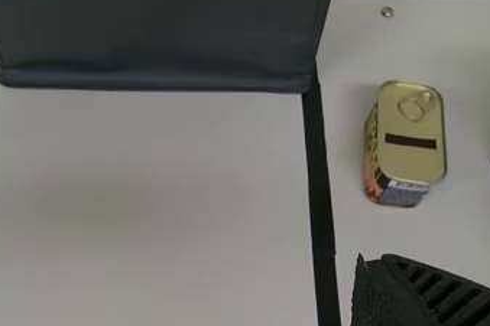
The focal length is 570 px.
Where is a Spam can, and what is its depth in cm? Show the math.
Pixel: (405, 127)
Endpoints: (405, 82), (405, 206)
Apparent size = 206 − 82 = 124 px
Real size ≈ 10.9 cm
Distance from the camera = focal length × real size ÷ apparent size = 570 × 10.9 ÷ 124 = 50.1 cm
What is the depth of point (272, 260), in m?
0.467
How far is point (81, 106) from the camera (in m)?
0.527
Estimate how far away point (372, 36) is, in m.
0.572
